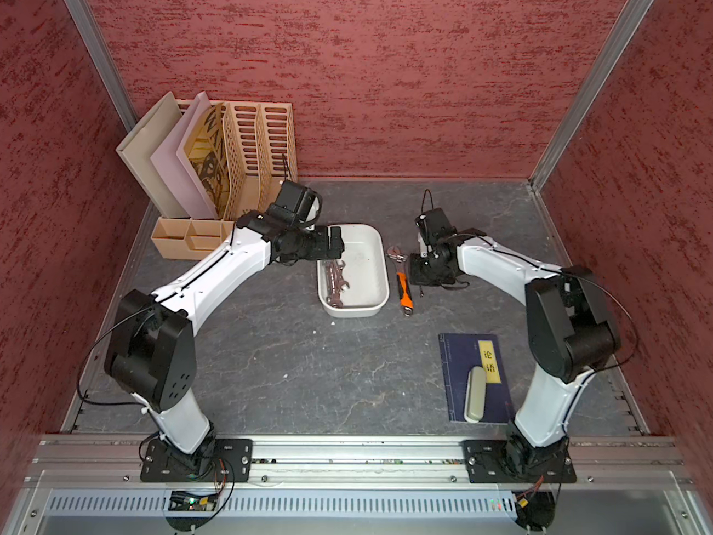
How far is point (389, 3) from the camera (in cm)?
85.5
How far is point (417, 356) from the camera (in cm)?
89.2
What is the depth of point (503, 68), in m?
0.978
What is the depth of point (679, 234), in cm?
76.6
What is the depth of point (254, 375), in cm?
86.2
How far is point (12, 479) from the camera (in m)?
0.709
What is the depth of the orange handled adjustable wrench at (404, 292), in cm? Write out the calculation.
Physical span ≈ 10.6 cm
Edges: (400, 272), (409, 313)
Span in pixels = √((409 - 400)² + (313 - 272)²) = 42 px
Focal length ≈ 400 px
Distance from the camera = focal length · physical span / span in pixels = 400 · 10.6 / 42 = 101.0 cm
